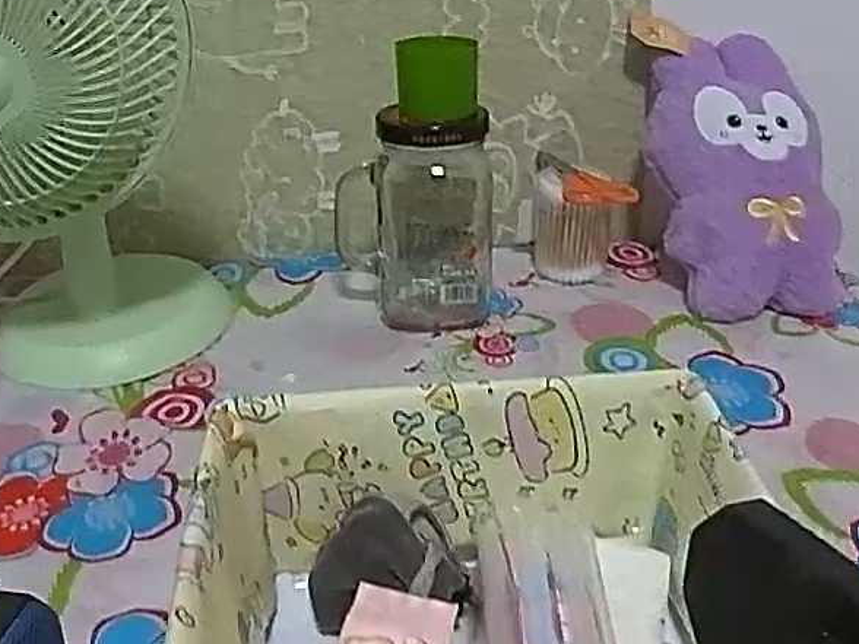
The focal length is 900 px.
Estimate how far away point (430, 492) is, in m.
0.36
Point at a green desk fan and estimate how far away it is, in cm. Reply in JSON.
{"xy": [8, 70], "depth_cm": 40.2}
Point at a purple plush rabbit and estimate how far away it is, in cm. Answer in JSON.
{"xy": [753, 187], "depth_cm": 59.0}
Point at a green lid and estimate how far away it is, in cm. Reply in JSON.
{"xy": [437, 79], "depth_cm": 53.3}
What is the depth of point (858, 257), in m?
0.77
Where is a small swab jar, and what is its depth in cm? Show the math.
Pixel: (577, 231)
Endpoints: (534, 216), (621, 240)
Apparent span = sqrt((621 - 534)^2 + (240 - 216)^2) = 90 px
Physical span ≈ 6.9 cm
Distance from the camera = focal length * physical span / apparent span = 900 * 6.9 / 90 = 69.0 cm
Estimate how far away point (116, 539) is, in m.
0.42
